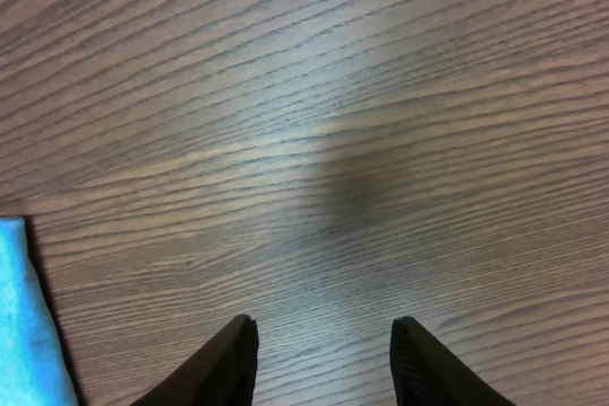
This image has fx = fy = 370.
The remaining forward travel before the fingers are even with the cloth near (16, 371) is 117 mm.
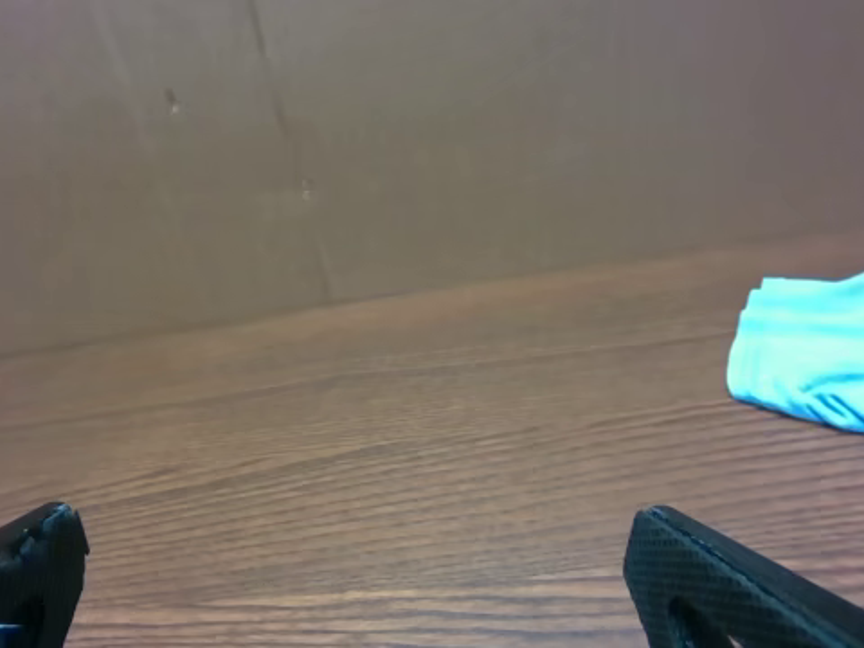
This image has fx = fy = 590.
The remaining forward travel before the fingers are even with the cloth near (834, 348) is 275 mm.
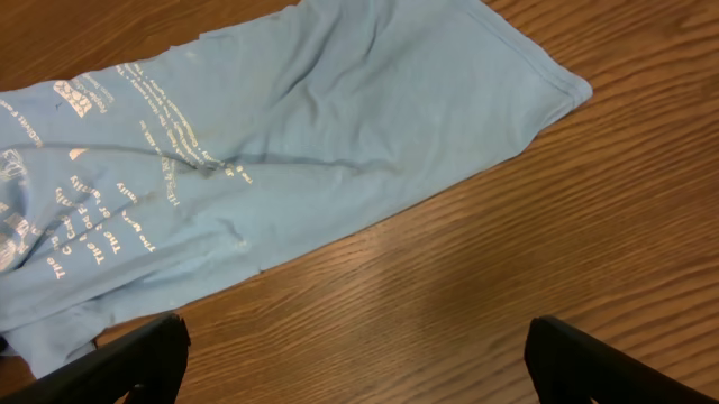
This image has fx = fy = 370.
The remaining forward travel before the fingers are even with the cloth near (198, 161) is 239 mm.
